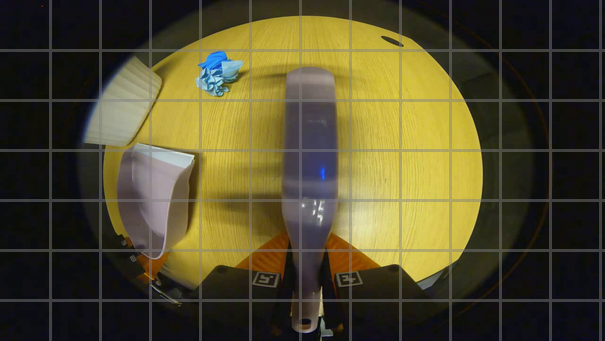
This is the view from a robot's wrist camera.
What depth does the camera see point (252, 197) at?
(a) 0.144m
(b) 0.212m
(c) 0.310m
a

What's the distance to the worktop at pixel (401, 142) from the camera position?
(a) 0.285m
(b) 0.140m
b

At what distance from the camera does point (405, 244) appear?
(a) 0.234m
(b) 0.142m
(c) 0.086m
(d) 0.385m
b

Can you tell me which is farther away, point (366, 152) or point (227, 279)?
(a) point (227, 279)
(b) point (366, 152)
b

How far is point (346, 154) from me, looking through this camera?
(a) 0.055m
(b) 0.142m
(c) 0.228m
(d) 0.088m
b

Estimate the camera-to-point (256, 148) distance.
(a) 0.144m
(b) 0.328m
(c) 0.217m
a

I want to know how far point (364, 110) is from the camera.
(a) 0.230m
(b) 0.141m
b

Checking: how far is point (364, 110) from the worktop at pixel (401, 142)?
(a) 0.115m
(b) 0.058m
b

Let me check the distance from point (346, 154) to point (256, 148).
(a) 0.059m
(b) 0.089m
b

